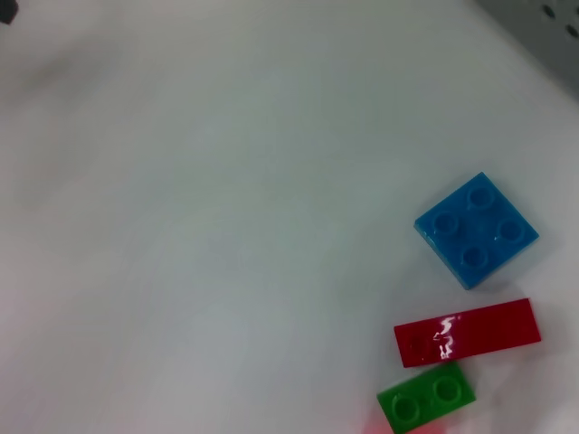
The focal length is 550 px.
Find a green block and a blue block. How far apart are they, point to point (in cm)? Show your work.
Green block: pixel (425, 396), depth ≈ 19.6 cm
Blue block: pixel (477, 229), depth ≈ 20.4 cm
Gap in the image plane ≈ 6.3 cm
Depth gap = 20.4 - 19.6 = 0.8 cm
Distance = √(gap in the image plane² + depth gap²) = √(6.3² + 0.8²) = 6.4 cm
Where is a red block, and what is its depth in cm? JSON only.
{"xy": [468, 332], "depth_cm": 19.6}
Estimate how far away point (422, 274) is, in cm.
21.4
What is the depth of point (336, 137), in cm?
23.1
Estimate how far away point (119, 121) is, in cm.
24.9
